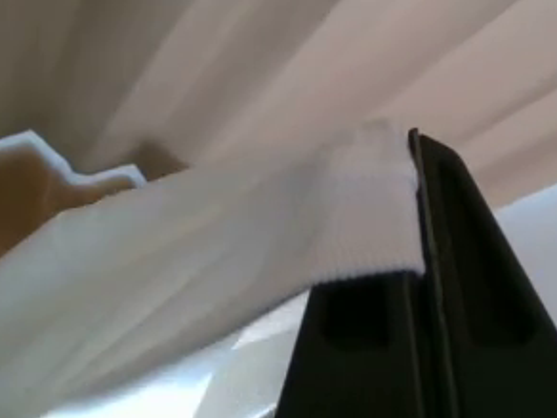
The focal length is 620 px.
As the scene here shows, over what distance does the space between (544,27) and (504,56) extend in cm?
8.0

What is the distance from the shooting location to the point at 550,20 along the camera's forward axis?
2.461ft

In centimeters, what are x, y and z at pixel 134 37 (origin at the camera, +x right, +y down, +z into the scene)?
(-20.3, -24.7, 91.3)

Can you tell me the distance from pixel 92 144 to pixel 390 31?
63.9 centimetres

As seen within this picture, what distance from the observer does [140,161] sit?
134.8 centimetres

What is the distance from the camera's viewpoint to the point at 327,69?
3.068 feet

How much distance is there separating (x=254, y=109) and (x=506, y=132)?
441mm

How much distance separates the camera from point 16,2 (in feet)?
2.89

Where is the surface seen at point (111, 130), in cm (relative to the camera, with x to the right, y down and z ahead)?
(-29.4, -14.2, 115.6)

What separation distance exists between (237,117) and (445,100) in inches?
14.47

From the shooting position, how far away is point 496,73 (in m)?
0.88

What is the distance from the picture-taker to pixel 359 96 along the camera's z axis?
1000mm

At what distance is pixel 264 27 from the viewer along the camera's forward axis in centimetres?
85.7

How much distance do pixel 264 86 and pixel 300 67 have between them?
0.281 ft

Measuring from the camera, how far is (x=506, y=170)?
1.18 meters

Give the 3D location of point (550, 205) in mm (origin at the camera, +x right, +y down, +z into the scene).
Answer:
(525, -7, 1150)

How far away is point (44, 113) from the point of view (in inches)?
48.17

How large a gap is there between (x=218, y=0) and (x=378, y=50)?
0.23 meters
